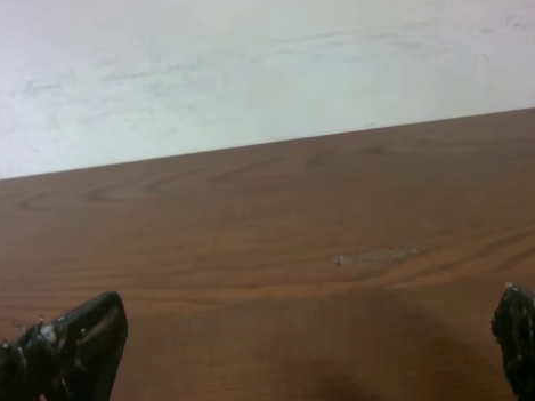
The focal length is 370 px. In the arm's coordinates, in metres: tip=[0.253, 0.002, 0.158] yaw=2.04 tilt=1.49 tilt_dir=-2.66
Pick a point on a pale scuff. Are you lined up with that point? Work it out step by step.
Pale scuff: at (373, 256)
Going straight down, the gripper lands: below the picture
Gap right in the picture ≈ 0.042 m
Gap up in the picture ≈ 0.215 m
Picture right, in the arm's axes = (cos(yaw), sin(yaw)) = (cos(2.04), sin(2.04)) = (-0.452, 0.892)
Picture up, in the arm's axes = (-sin(yaw), cos(yaw)) = (-0.892, -0.452)
Move = gap right × picture right + gap up × picture up = 0.042 × (-0.452, 0.892) + 0.215 × (-0.892, -0.452) = (-0.211, -0.060) m
New position = tip + move = (0.253, 0.002) + (-0.211, -0.060) = (0.042, -0.058) m
Distance to move = √((-0.211)² + (-0.060)²) = 0.219 m
Lined up (within 0.02 m)? 0.219 ≥ 0.02, so no
